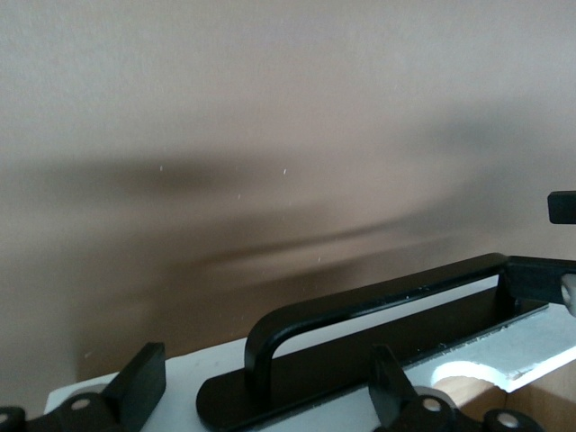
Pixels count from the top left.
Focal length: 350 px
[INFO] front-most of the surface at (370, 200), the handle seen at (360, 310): the handle seen at (360, 310)
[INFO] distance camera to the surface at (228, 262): 11.5 inches
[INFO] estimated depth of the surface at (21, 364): 9.5 inches
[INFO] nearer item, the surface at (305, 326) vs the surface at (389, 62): the surface at (305, 326)
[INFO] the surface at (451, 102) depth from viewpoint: 13.7 inches
